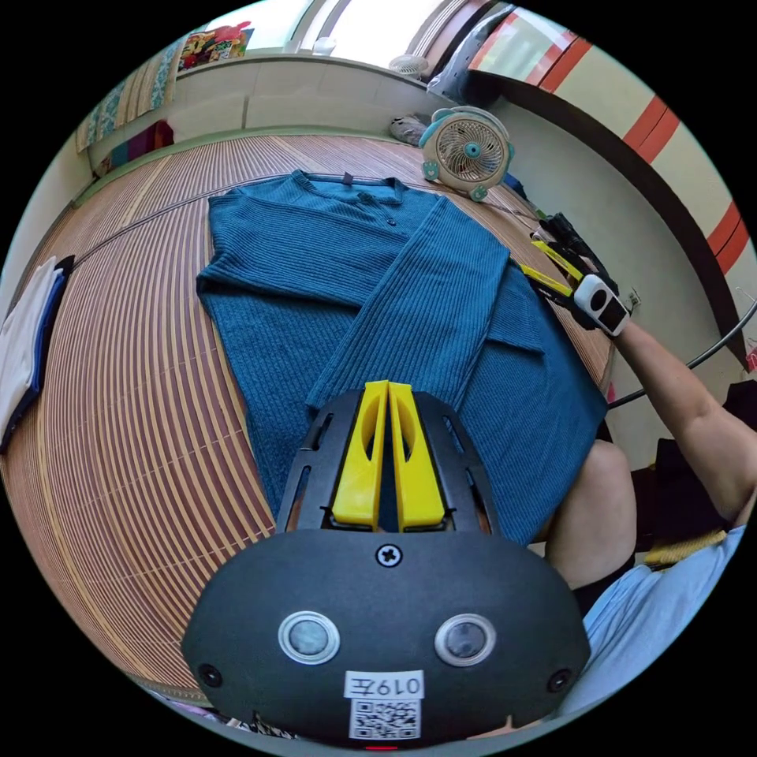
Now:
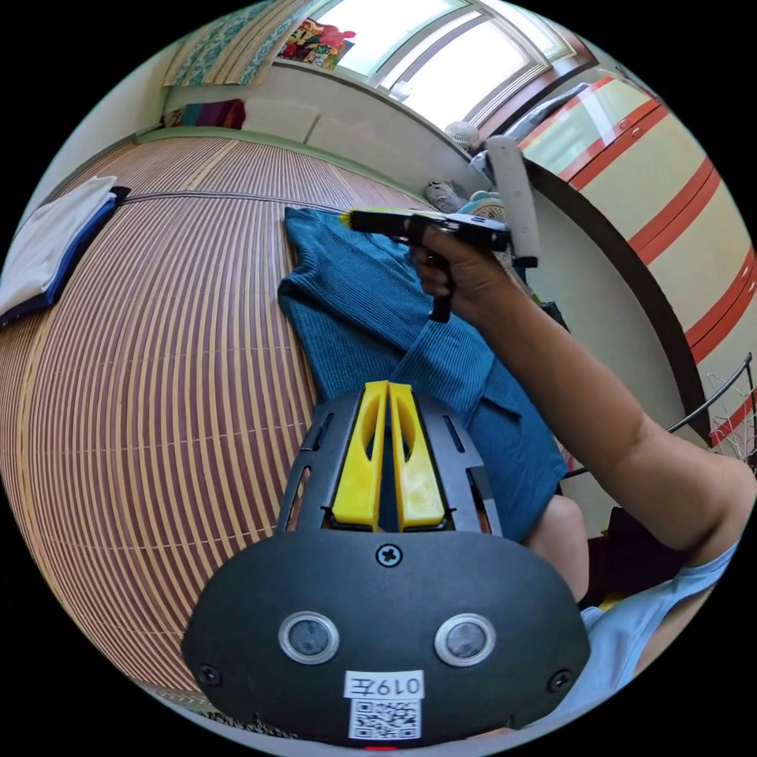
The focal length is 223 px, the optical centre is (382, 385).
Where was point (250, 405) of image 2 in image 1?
[185, 426]
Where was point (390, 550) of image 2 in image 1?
on the gripper
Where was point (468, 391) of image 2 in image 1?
[463, 337]
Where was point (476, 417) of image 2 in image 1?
[481, 366]
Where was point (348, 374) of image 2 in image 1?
[281, 359]
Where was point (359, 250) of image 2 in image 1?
[298, 207]
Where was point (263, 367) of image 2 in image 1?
[192, 381]
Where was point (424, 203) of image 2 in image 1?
[390, 141]
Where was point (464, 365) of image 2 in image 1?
[454, 305]
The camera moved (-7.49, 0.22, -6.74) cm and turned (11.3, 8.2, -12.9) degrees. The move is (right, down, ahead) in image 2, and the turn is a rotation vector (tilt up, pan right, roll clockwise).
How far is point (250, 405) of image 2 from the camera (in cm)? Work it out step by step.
In image 1: (185, 426)
Lens distortion: too large to triangulate
Estimated depth ≈ 18.1 cm
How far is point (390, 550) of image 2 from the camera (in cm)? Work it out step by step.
In image 1: it moves with the camera, so can't triangulate
Estimated depth ≈ 4.8 cm
